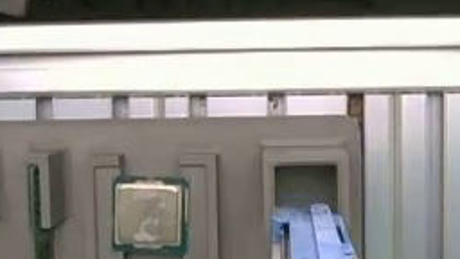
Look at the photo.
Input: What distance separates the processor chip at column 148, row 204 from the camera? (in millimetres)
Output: 343 millimetres.
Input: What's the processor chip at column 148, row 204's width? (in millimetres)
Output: 34 millimetres.
